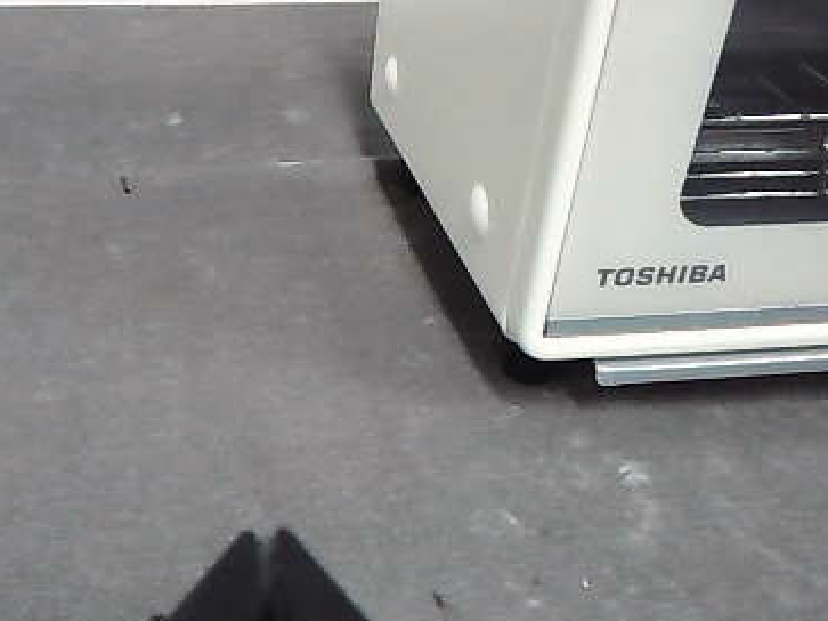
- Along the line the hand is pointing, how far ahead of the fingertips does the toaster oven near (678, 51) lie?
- 0.172 m
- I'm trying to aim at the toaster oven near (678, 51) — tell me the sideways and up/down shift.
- right by 0.106 m; up by 0.039 m
